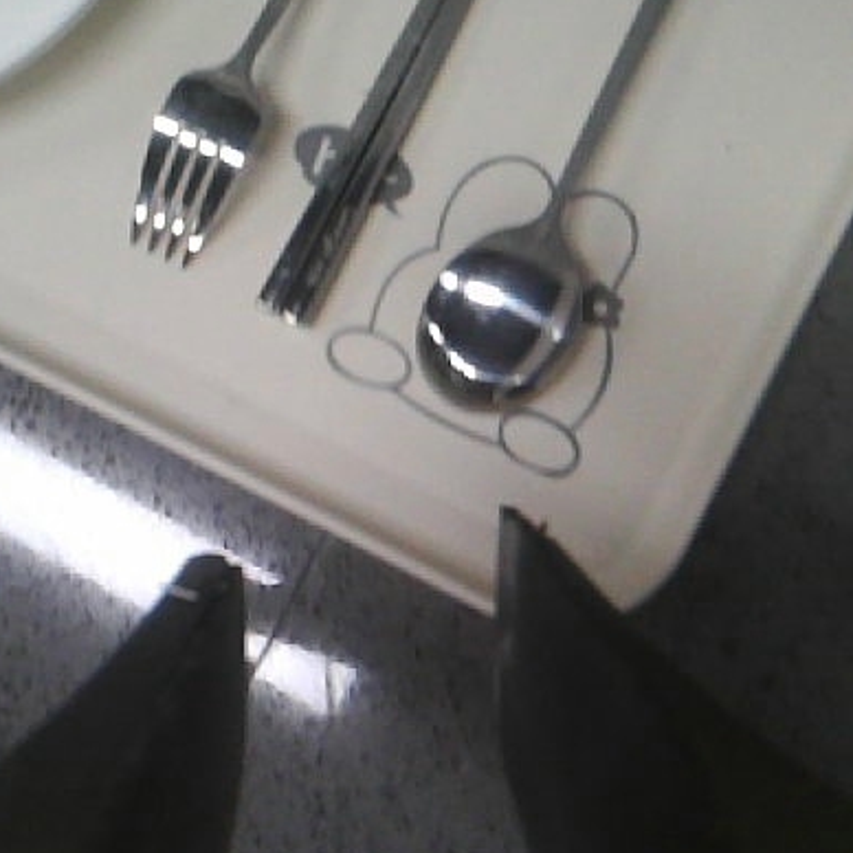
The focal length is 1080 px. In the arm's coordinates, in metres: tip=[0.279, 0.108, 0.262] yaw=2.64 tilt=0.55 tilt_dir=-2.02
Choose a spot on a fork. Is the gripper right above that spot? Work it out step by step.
Fork: at (212, 137)
Where the gripper would land: (402, 578)
Error right in the image ≈ -0.043 m
Error up in the image ≈ 0.108 m
Image right, in the arm's axes = (cos(yaw), sin(yaw)) = (cos(2.64), sin(2.64)) = (-0.877, 0.481)
Image up, in the arm's axes = (-sin(yaw), cos(yaw)) = (-0.481, -0.877)
Move = error right × image right + error up × image up = -0.043 × (-0.877, 0.481) + 0.108 × (-0.481, -0.877) = (-0.014, -0.115) m
New position = tip + move = (0.279, 0.108) + (-0.014, -0.115) = (0.265, -0.007) m
Distance to move = √((-0.014)² + (-0.115)²) = 0.116 m
Lined up (within 0.02 m)? 0.116 ≥ 0.02, so no
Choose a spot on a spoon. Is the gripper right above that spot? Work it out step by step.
Spoon: at (506, 315)
Where the gripper would land: (402, 578)
Error right in the image ≈ 0.027 m
Error up in the image ≈ 0.061 m
Image right, in the arm's axes = (cos(yaw), sin(yaw)) = (cos(2.64), sin(2.64)) = (-0.877, 0.481)
Image up, in the arm's axes = (-sin(yaw), cos(yaw)) = (-0.481, -0.877)
Move = error right × image right + error up × image up = 0.027 × (-0.877, 0.481) + 0.061 × (-0.481, -0.877) = (-0.053, -0.041) m
New position = tip + move = (0.279, 0.108) + (-0.053, -0.041) = (0.226, 0.067) m
Distance to move = √((-0.053)² + (-0.041)²) = 0.067 m
Lined up (within 0.02 m)? 0.067 ≥ 0.02, so no
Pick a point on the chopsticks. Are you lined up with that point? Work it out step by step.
Chopsticks: at (396, 93)
Where the gripper would land: (402, 578)
Error right in the image ≈ 0.002 m
Error up in the image ≈ 0.121 m
Image right, in the arm's axes = (cos(yaw), sin(yaw)) = (cos(2.64), sin(2.64)) = (-0.877, 0.481)
Image up, in the arm's axes = (-sin(yaw), cos(yaw)) = (-0.481, -0.877)
Move = error right × image right + error up × image up = 0.002 × (-0.877, 0.481) + 0.121 × (-0.481, -0.877) = (-0.060, -0.105) m
New position = tip + move = (0.279, 0.108) + (-0.060, -0.105) = (0.219, 0.003) m
Distance to move = √((-0.060)² + (-0.105)²) = 0.121 m
Lined up (within 0.02 m)? 0.121 ≥ 0.02, so no
